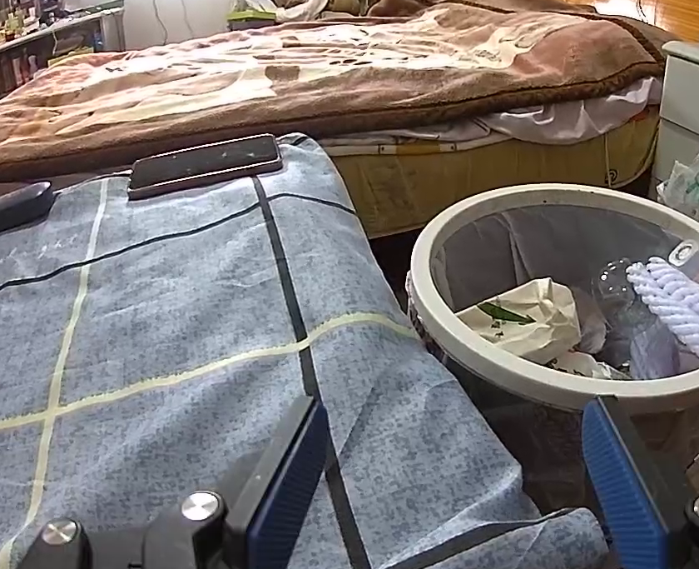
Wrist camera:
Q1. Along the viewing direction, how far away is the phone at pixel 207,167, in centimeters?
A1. 48.5 cm

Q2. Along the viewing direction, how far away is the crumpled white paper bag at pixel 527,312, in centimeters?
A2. 31.6 cm

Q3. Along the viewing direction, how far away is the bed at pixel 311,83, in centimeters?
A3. 99.2 cm

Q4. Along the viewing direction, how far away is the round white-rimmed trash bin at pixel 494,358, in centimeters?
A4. 24.4 cm

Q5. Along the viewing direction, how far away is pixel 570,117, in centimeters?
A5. 87.6 cm

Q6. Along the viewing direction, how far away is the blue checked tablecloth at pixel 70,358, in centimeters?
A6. 28.1 cm

